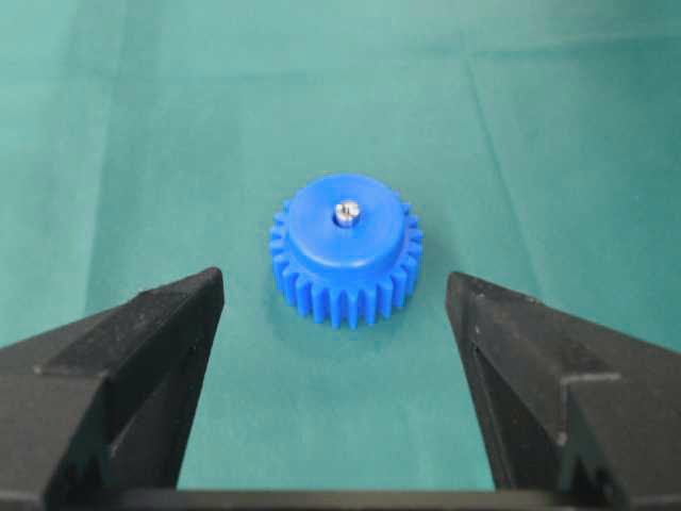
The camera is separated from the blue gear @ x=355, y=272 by 33.1 centimetres.
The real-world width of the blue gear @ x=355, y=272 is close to 7.7 centimetres.
